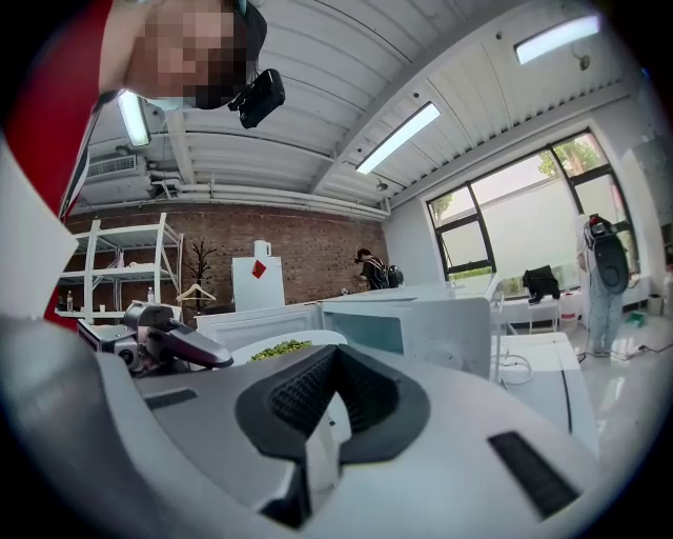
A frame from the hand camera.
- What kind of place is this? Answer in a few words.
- A bright indoor workspace
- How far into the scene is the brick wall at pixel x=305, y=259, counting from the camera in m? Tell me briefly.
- 2.5 m from the camera.
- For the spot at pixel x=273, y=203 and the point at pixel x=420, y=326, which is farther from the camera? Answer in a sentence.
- I think the spot at pixel x=273, y=203.
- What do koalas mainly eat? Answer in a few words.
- Eucalyptus leaves
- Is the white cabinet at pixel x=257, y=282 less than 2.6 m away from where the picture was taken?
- Yes
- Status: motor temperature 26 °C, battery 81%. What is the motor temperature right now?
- The motor temperature is 26 °C.
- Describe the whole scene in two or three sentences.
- A wide fisheye view looks past a grey and white gripper into a bright room with a brick wall, white shelves and large windows. A person in red leans in at the upper left, and two other people wearing backpacks are further back. Something green sits in a white container just beyond the gripper.
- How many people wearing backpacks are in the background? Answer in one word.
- Two
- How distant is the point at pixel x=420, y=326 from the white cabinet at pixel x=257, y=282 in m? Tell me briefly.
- About 1.6 m apart.
